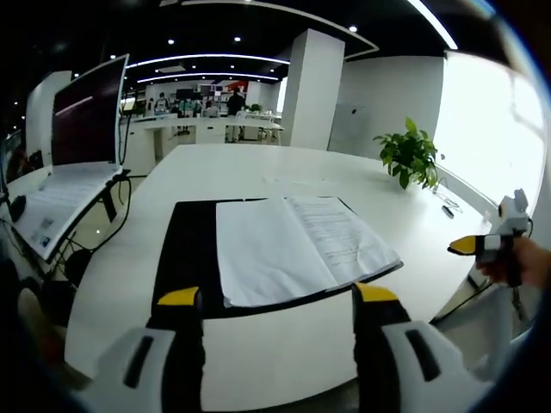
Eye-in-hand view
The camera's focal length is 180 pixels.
pixel (172,345) depth ... 0.05 m
pixel (232,64) depth ... 4.77 m
pixel (374,215) depth ... 0.51 m
pixel (348,120) depth ... 3.17 m
pixel (302,99) depth ... 2.52 m
pixel (201,125) depth ... 2.07 m
